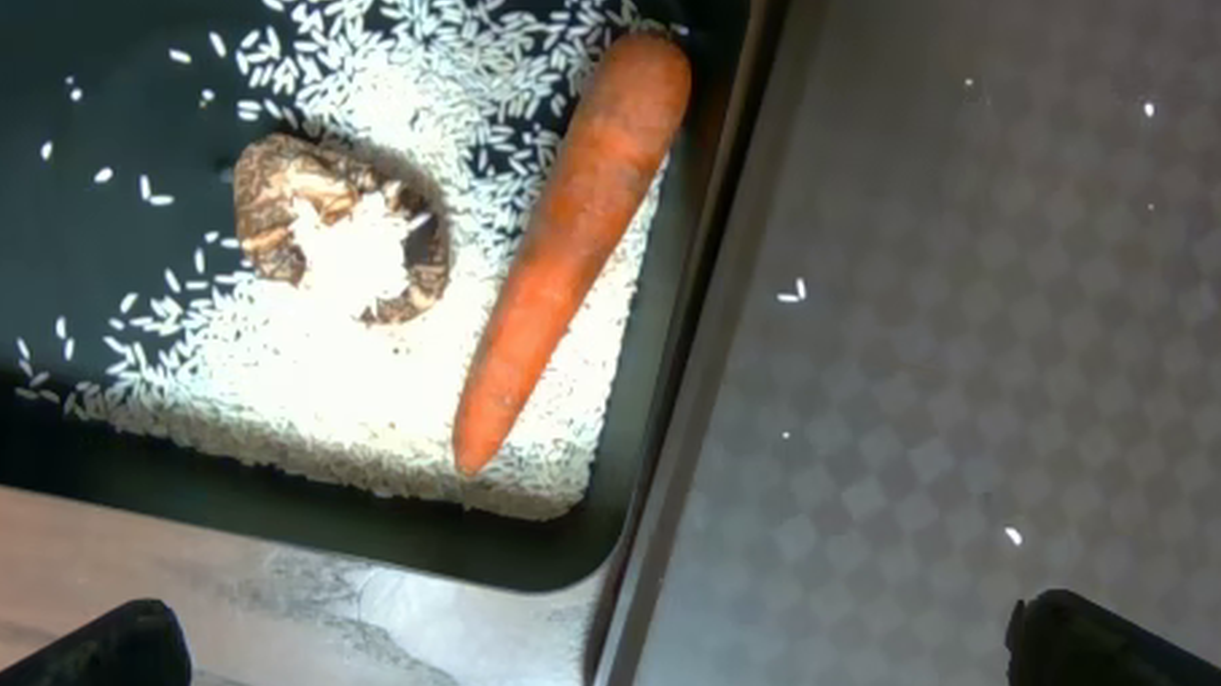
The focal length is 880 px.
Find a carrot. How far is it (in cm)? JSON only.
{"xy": [633, 103], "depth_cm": 23.1}
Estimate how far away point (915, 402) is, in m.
0.275
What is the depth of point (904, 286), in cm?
27.2
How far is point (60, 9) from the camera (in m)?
0.249
